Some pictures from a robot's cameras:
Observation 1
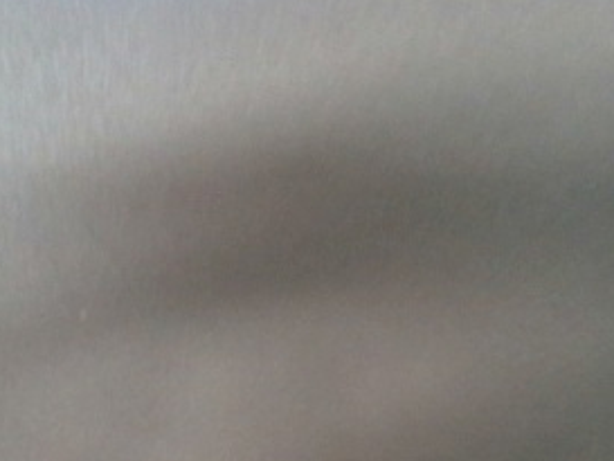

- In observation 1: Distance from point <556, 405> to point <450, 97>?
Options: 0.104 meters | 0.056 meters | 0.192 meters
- 0.056 meters
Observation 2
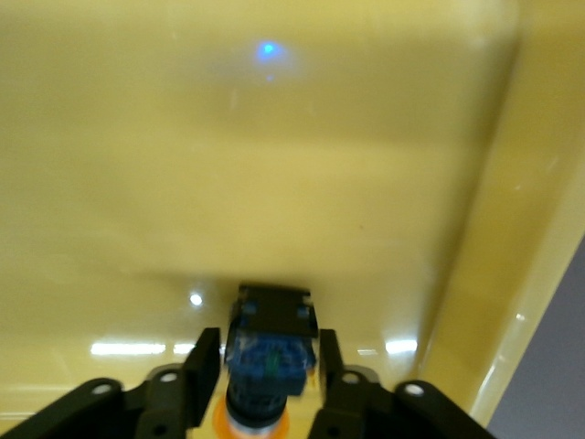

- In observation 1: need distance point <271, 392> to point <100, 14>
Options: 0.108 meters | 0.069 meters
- 0.069 meters
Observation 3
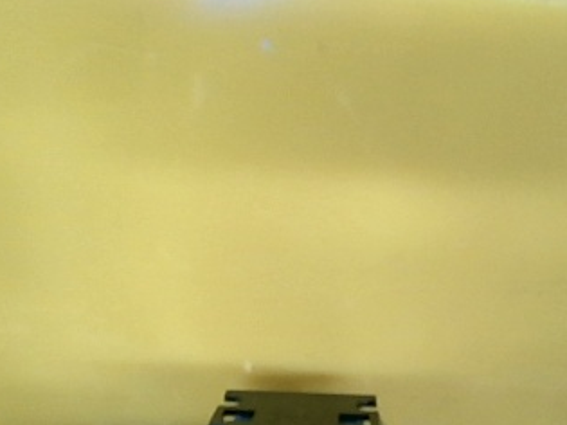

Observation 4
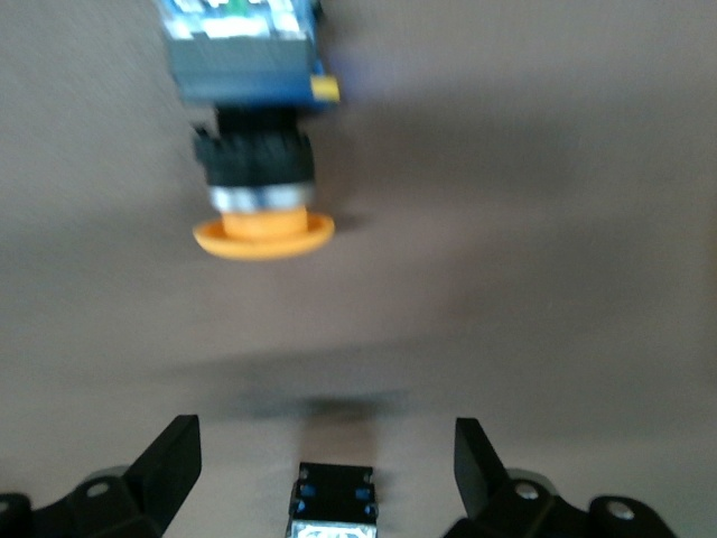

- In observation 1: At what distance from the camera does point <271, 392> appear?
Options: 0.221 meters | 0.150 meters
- 0.150 meters
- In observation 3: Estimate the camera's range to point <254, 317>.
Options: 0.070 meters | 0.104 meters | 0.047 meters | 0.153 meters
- 0.153 meters
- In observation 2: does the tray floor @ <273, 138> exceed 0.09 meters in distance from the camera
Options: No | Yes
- Yes
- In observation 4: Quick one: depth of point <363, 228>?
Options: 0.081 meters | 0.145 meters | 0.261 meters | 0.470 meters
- 0.145 meters
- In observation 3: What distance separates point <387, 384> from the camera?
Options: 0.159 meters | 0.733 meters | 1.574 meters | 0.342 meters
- 0.159 meters
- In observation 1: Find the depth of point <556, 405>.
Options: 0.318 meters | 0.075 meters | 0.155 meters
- 0.155 meters
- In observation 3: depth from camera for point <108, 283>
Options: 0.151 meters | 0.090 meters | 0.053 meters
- 0.151 meters
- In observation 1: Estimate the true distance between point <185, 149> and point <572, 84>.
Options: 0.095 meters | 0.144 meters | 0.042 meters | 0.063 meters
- 0.063 meters
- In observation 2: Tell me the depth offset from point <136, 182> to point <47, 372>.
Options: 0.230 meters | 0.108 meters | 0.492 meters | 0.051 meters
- 0.051 meters
